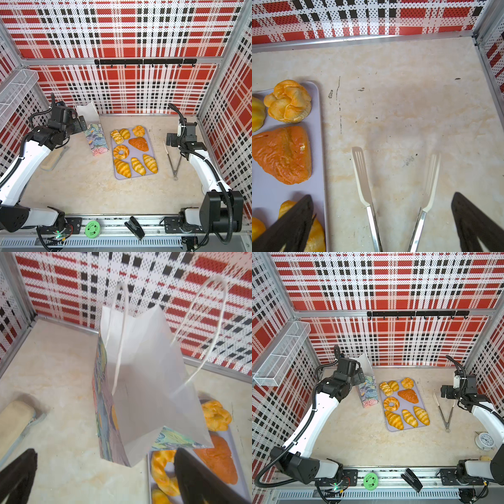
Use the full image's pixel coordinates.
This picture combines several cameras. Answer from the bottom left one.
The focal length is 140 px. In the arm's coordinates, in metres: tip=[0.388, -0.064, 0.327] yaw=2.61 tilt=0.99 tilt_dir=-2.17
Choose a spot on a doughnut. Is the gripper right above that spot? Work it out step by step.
Doughnut: pixel (161, 472)
Going straight down, the gripper lands at: (90, 462)
Gap right in the image ~ 0.175 m
Gap up in the image ~ -0.020 m
Image right, in the arm's axes = (cos(yaw), sin(yaw)) = (cos(2.61), sin(2.61)) = (-0.862, 0.507)
Image up, in the arm's axes = (-sin(yaw), cos(yaw)) = (-0.507, -0.862)
Move = gap right * image right + gap up * image up = 0.175 * (-0.862, 0.507) + (-0.020) * (-0.507, -0.862) = (-0.141, 0.106) m
Goal = tip + move = (0.388, -0.064) + (-0.141, 0.106) = (0.247, 0.042) m
Distance to move = sqrt((-0.141)**2 + 0.106**2) = 0.176 m
Lined up (within 0.02 m)? 0.176 >= 0.02, so no
